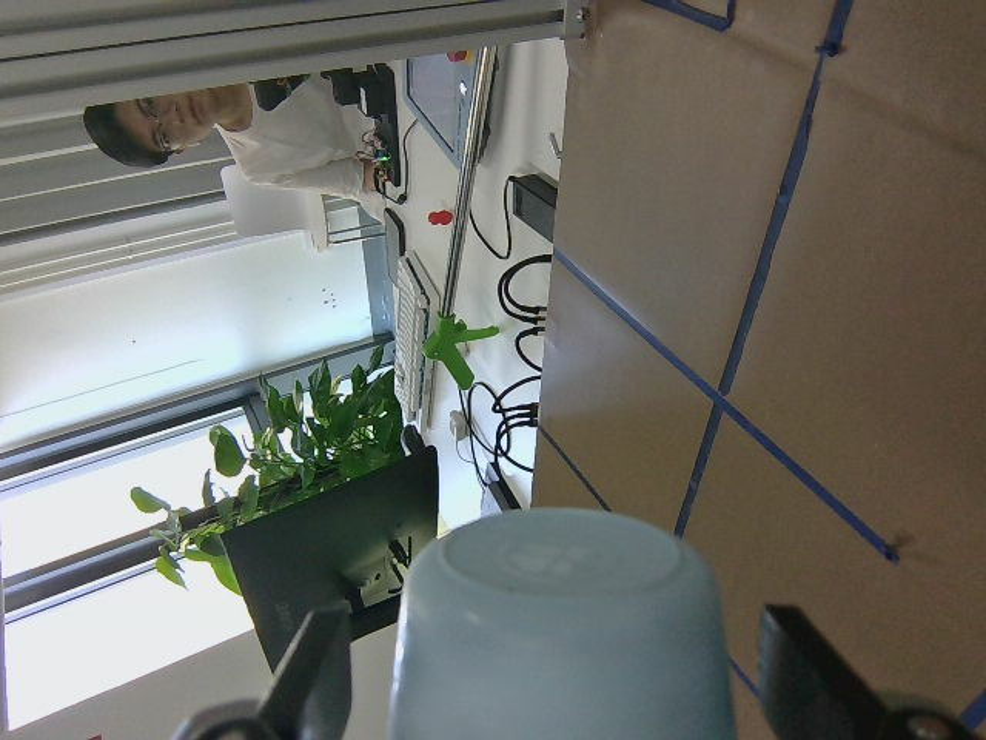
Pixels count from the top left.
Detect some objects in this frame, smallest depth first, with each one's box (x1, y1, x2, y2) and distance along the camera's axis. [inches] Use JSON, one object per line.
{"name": "metal pole", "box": [0, 0, 567, 123], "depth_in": 15.3}
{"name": "black power adapter", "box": [513, 174, 558, 242], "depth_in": 31.2}
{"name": "metal pole", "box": [439, 46, 496, 316], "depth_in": 31.6}
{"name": "green plastic clamp", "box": [424, 314, 499, 390], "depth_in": 39.9}
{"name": "black computer monitor", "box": [222, 447, 439, 669], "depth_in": 42.7}
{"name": "white keyboard", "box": [394, 256, 436, 422], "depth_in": 49.4}

